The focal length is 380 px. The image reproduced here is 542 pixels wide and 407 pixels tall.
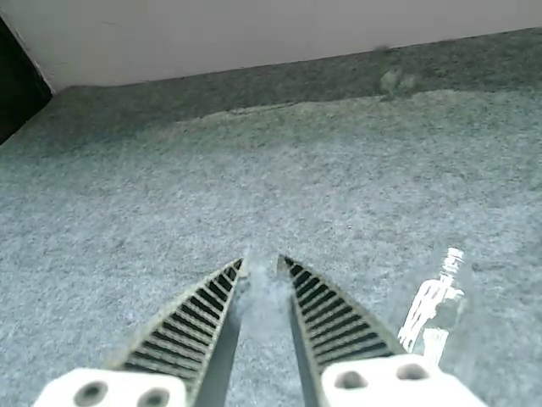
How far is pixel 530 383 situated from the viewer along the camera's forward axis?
0.170 metres

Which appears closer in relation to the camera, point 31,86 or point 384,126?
point 384,126

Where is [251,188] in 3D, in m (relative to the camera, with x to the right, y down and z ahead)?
(-0.016, -0.012, 0.308)

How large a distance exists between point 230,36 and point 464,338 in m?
0.392

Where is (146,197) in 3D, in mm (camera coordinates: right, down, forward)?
(-108, -5, 333)

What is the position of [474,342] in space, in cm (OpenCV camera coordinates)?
(10.0, 6.8, 18.8)

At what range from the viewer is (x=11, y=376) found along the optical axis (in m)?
0.238

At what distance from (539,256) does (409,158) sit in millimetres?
109

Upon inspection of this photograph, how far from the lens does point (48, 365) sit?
238 mm

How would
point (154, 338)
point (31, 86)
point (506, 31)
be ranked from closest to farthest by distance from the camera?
1. point (154, 338)
2. point (506, 31)
3. point (31, 86)

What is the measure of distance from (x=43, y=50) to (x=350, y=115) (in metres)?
0.431

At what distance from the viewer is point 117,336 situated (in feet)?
0.790

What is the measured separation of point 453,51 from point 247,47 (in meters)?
0.222

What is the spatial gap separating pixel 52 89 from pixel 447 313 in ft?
1.917

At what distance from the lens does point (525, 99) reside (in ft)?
0.993

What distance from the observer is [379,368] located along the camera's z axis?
0.077 meters

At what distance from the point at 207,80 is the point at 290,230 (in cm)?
27.6

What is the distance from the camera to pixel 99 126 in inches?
17.63

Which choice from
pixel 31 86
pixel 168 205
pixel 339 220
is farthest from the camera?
pixel 31 86

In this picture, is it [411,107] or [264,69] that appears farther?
[264,69]

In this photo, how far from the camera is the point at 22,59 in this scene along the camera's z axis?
1.675ft

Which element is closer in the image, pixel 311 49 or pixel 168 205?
pixel 168 205

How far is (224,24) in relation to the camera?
43.7cm
